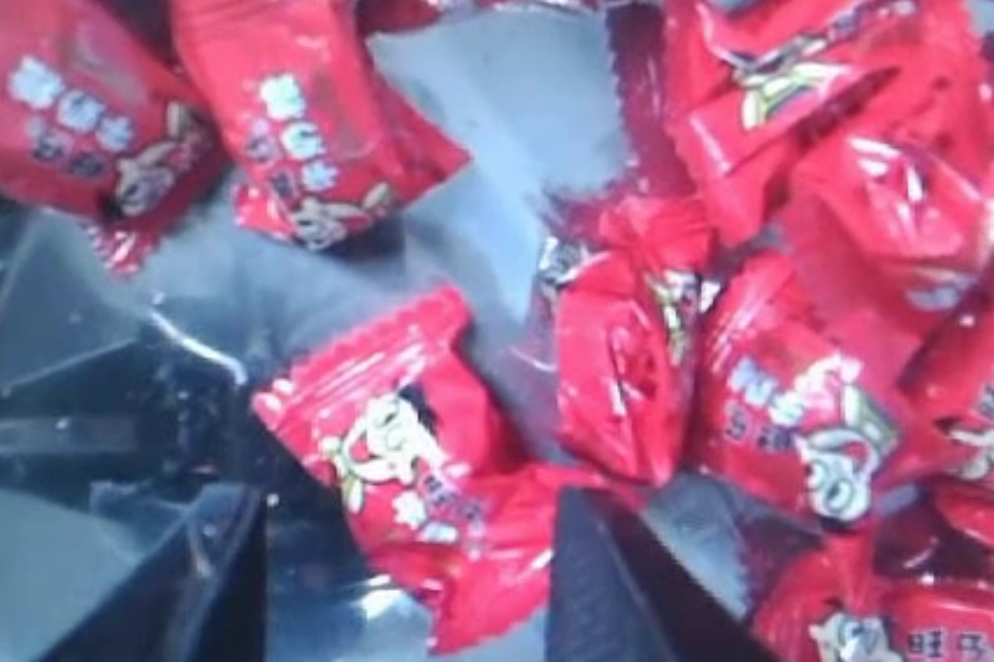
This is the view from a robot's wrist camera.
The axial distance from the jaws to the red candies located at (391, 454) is 1.8 centimetres.
